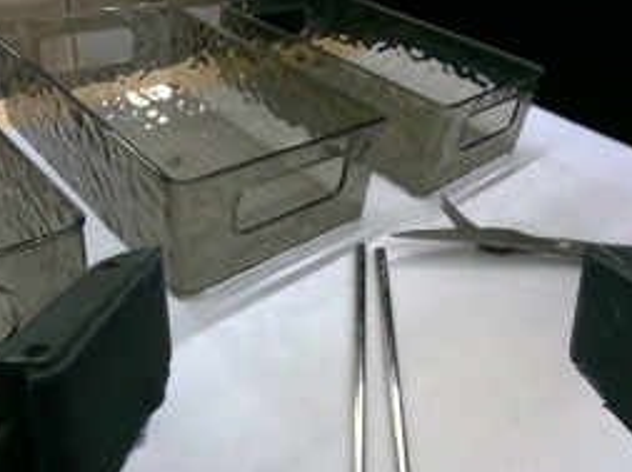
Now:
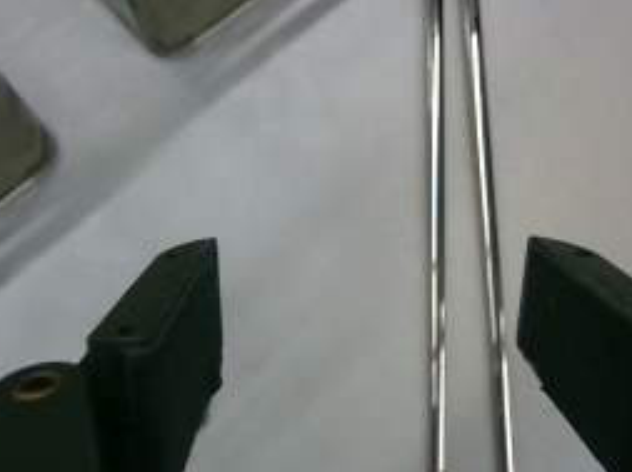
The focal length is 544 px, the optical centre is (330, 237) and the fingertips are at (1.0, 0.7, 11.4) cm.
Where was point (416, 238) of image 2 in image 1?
[345, 420]
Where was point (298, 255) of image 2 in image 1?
[258, 424]
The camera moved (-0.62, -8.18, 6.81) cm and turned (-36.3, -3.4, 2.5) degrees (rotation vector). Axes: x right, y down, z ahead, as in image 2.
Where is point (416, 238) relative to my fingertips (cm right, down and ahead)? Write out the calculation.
Same point in image 1: (345, 420)
Lens distortion: small
With the camera's turn undone = (345, 420) rotated by (36.3, 3.4, -2.5) degrees = (379, 62)
Disparity in y = 62 - 238 = -176 px
Pixels from centre = 62 - 237 = -175 px
Depth = (focal length × move down - pixels from centre × move ahead) / disparity = (544 × (-8.18) - (-175) × 6.81) / (-176) = (-4449.92 - (-1191.75)) / (-176) = -3258.17 / (-176) = 18.5 cm
Right of the camera = (x - centre x) × depth / focal length = (416 - 330) × 18.5 / 544 = 2.9 cm
Down from the camera = (y - centre y) × depth / focal length = (238 - 237) × 18.5 / 544 = 0.0 cm
From the fingertips = (right, down, depth) - fingertips = (2.9, 0.0, 18.5) - (1.0, 0.7, 11.4) = (1.9, -0.7, 7.1) cm
Is that point where the fingertips would close? no
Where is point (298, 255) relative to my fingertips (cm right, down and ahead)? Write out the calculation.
Same point in image 1: (258, 424)
Lens distortion: small
With the camera's turn undone = (258, 424) rotated by (36.3, 3.4, -2.5) degrees = (293, 69)
Disparity in y = 69 - 255 = -186 px
Pixels from centre = 69 - 237 = -168 px
Depth = (focal length × move down - pixels from centre × move ahead) / disparity = (544 × (-8.18) - (-168) × 6.81) / (-186) = (-4449.92 - (-1144.08)) / (-186) = -3305.84 / (-186) = 17.8 cm
Right of the camera = (x - centre x) × depth / focal length = (298 - 330) × 17.8 / 544 = -1.0 cm
Down from the camera = (y - centre y) × depth / focal length = (255 - 237) × 17.8 / 544 = 0.6 cm
From the fingertips = (right, down, depth) - fingertips = (-1.0, 0.6, 17.8) - (1.0, 0.7, 11.4) = (-2.0, -0.1, 6.4) cm
Is that point where the fingertips would close? no
